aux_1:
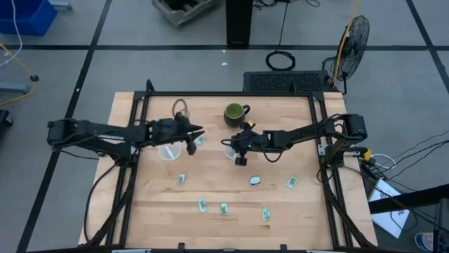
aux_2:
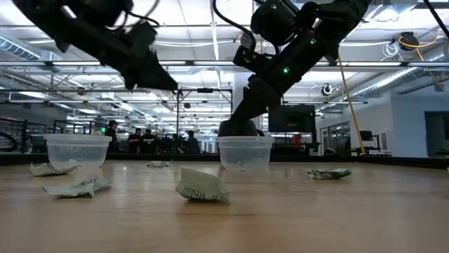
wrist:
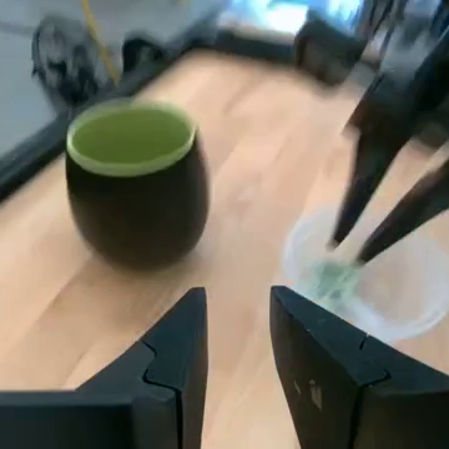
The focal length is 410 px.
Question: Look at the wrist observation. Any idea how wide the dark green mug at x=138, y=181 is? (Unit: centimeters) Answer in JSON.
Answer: {"estimate_cm": 9.5}

